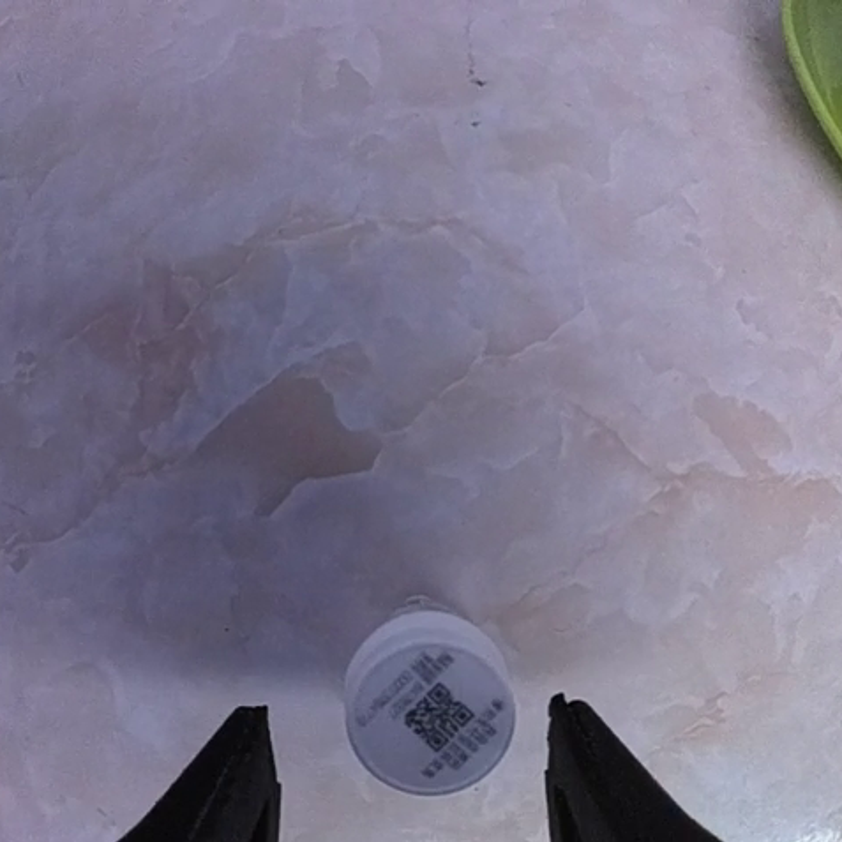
How far are the gripper fingertips from the white cap? Answer in cm. Reply in plain English.
The separation between the fingertips and the white cap measures 1.4cm.
